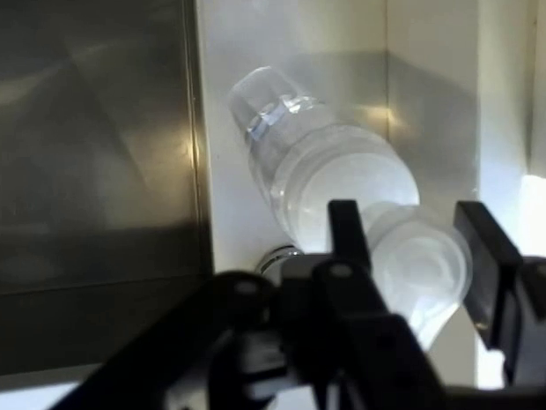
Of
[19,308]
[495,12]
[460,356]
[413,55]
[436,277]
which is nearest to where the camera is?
[436,277]

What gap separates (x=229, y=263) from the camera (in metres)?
0.347

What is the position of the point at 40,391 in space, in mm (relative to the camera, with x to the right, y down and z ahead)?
(-120, 96, 341)

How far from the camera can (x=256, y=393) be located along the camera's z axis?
122 mm

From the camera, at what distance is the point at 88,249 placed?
49.8 cm

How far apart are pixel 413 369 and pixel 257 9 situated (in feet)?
0.861

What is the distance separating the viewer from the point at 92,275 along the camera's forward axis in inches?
19.75

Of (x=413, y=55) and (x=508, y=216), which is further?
(x=413, y=55)

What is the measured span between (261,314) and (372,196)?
87 millimetres

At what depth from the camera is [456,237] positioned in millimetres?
152

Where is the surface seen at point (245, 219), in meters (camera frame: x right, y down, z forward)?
(-0.015, 0.008, 0.343)

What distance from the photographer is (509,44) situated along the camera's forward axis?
0.795 ft

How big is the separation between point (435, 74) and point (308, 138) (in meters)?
0.098

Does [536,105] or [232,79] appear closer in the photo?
[536,105]

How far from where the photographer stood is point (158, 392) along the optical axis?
93 millimetres

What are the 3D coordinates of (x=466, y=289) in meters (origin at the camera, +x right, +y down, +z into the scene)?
(0.046, 0.020, 0.152)

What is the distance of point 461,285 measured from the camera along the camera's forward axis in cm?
15.1

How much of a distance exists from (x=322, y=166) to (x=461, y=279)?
62mm

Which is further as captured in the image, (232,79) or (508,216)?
(232,79)

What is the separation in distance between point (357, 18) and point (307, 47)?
31mm

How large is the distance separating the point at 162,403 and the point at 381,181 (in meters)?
0.120

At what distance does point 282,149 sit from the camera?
8.95 inches

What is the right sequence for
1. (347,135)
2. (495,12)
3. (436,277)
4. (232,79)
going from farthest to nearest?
(232,79) → (495,12) → (347,135) → (436,277)
